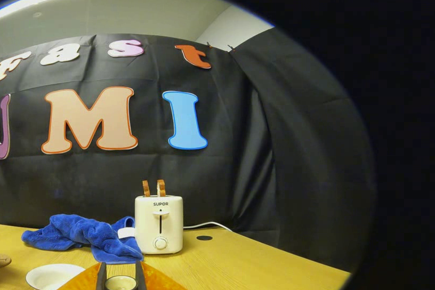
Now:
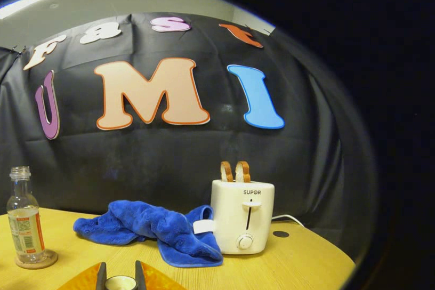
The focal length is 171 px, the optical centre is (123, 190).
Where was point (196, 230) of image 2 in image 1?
[120, 235]
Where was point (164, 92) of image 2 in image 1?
[101, 120]
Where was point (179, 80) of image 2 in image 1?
[116, 109]
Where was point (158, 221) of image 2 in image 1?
[88, 229]
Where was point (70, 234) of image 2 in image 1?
[19, 243]
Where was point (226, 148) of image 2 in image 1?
[151, 168]
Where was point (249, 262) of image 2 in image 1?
[168, 259]
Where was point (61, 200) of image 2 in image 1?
[9, 215]
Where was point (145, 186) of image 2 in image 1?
[81, 203]
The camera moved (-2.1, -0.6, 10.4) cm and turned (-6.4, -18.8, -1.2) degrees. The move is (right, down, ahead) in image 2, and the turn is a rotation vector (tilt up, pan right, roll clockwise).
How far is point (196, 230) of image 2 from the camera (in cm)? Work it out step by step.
In image 1: (120, 235)
Lens distortion: too large to triangulate
Depth ≈ 34.0 cm
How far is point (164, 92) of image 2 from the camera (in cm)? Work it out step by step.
In image 1: (101, 120)
Lens distortion: too large to triangulate
Depth ≈ 48.5 cm
